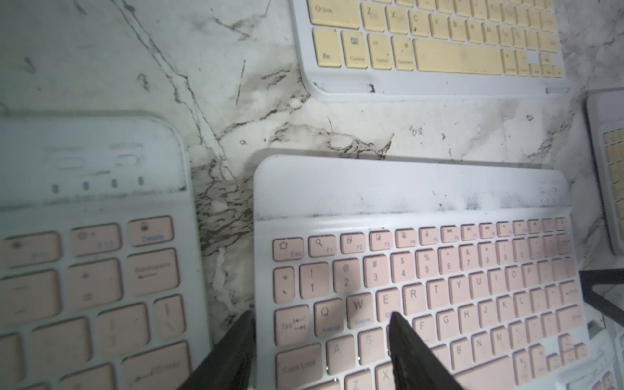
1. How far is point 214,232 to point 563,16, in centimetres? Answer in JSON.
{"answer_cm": 32.8}
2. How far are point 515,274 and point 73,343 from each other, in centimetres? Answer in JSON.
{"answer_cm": 22.4}
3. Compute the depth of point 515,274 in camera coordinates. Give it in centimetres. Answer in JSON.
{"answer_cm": 14.4}
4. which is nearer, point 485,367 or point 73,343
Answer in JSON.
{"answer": "point 73,343"}
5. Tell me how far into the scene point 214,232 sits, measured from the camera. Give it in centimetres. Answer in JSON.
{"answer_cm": 9.0}
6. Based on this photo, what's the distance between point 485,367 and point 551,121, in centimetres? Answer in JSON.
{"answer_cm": 18.9}
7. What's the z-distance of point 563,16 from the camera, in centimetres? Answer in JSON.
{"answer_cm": 19.5}
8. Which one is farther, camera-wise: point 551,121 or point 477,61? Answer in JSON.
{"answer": "point 551,121"}
